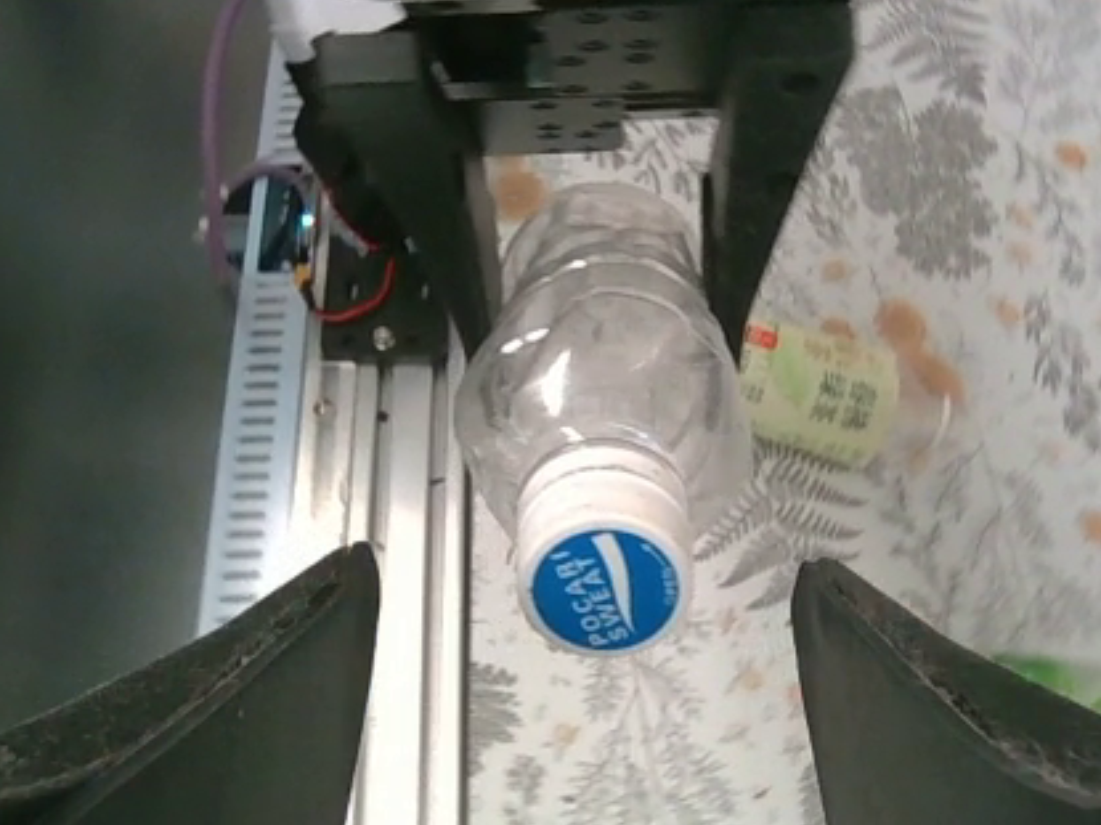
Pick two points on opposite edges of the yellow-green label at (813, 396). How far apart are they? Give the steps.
Actual size ~ 6.0 cm
Edges: (799, 450), (830, 337)
Apparent size = sqrt((830 - 799)**2 + (450 - 337)**2) = 117 px
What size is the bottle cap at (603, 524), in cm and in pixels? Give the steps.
Actual size ~ 3.5 cm
Edges: (603, 446), (603, 653)
Apparent size = 653 - 446 = 207 px
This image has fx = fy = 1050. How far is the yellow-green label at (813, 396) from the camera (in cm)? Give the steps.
Distance from the camera = focal length * actual size / apparent size = 1050 * 6.0 / 117 = 53.8 cm
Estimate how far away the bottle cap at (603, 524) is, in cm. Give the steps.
Distance from the camera = focal length * actual size / apparent size = 1050 * 3.5 / 207 = 17.8 cm
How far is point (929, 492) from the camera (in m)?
0.57
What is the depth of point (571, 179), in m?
0.65
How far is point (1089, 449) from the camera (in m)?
0.58
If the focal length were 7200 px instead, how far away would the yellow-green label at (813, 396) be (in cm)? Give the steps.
Distance from the camera = focal length * actual size / apparent size = 7200 * 6.0 / 117 = 369.2 cm
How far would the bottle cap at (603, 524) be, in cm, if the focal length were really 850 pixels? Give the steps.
Distance from the camera = focal length * actual size / apparent size = 850 * 3.5 / 207 = 14.4 cm
